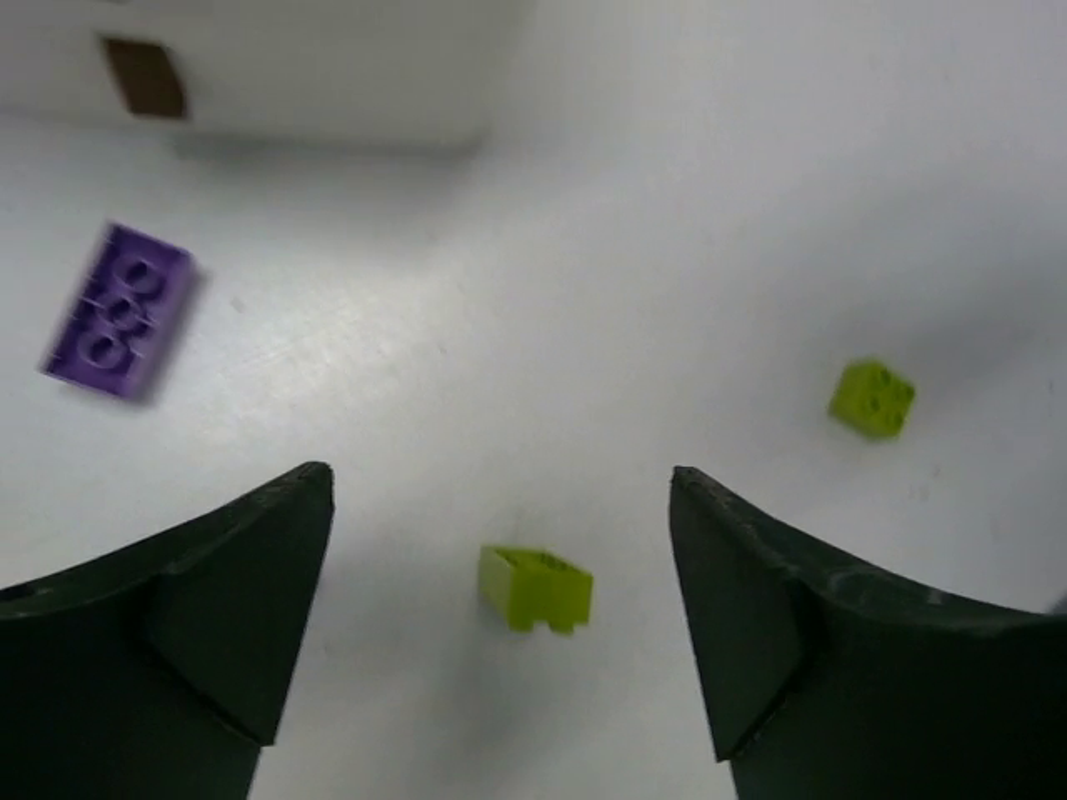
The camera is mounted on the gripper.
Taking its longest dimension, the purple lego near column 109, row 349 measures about 62 millimetres.
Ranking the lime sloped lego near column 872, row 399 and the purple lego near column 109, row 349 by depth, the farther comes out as the lime sloped lego.
